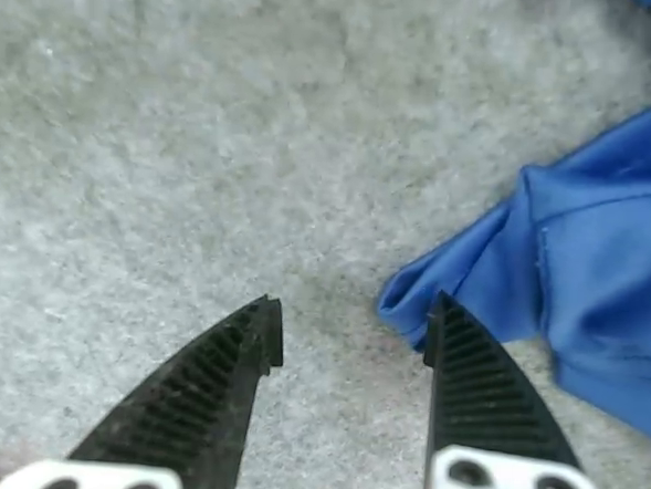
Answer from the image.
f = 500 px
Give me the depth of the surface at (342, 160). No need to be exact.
About 112 mm
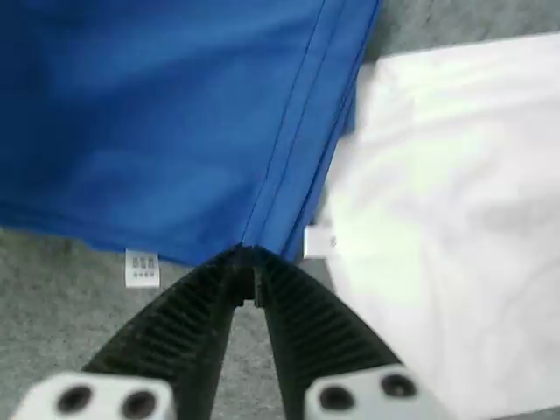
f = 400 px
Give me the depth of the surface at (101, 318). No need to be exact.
About 216 mm
